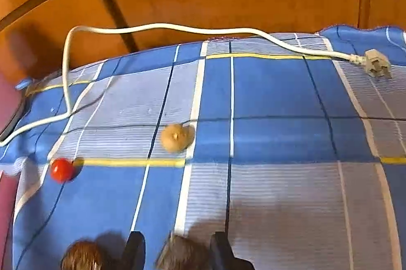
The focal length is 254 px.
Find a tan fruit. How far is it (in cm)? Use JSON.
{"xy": [175, 137], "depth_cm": 22.3}
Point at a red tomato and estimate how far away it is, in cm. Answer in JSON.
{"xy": [61, 168], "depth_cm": 23.9}
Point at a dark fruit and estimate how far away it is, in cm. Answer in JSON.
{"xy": [82, 261], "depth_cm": 17.2}
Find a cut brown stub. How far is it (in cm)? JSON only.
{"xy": [182, 256], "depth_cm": 14.7}
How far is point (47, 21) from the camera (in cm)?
34.9
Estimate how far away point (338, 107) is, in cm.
20.9
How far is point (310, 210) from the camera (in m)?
0.169
